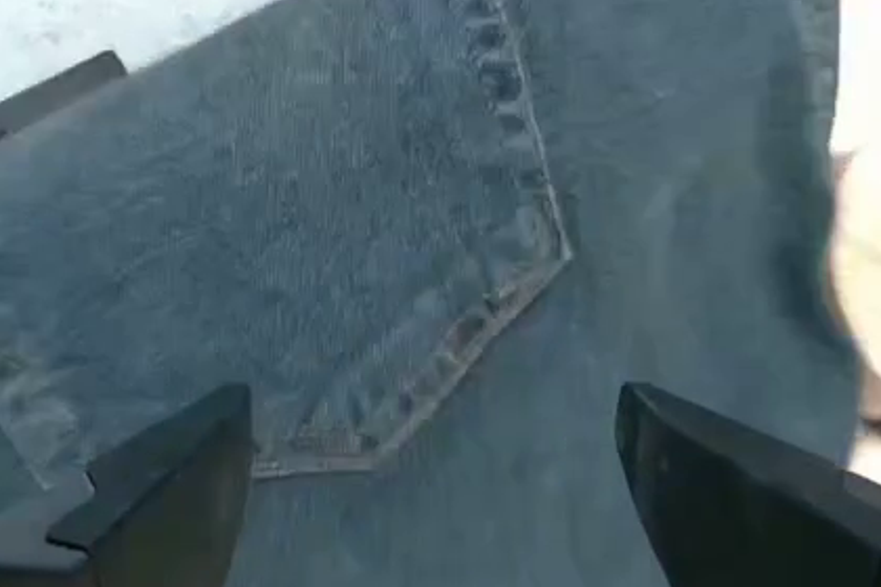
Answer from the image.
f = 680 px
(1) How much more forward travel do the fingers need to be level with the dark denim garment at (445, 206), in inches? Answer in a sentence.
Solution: The approach depth from the fingertips to the dark denim garment at (445, 206) is about 2.8 inches.
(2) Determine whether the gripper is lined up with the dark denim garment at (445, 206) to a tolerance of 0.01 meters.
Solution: no
